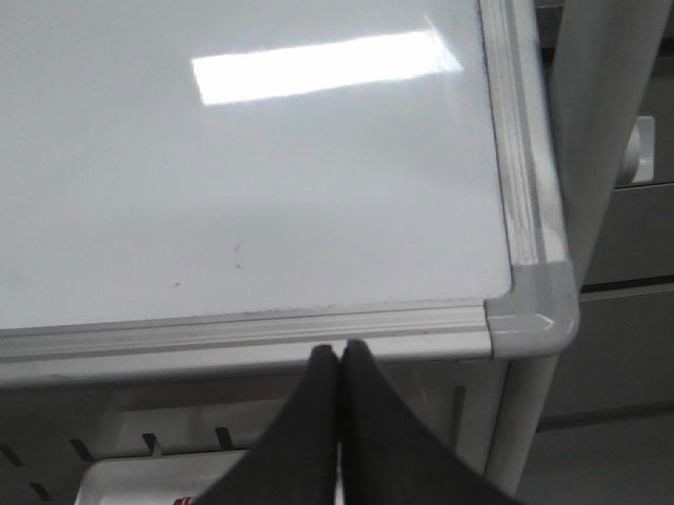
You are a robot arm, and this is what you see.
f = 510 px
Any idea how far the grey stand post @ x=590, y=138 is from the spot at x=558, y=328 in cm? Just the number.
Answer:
6.5
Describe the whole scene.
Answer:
A large, smooth white panel with a pale grey frame fills most of the view, with a bright reflection near its top. A grey post stands at the right, and part of a white item with a bit of red shows below the panel. The dark tips of the gripper point up from the bottom centre.
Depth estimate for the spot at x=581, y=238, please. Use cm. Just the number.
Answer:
19.7
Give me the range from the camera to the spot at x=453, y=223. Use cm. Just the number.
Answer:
18.9
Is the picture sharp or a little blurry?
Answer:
A little blurry and soft.
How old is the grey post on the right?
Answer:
I can't tell the post's age from this photo.
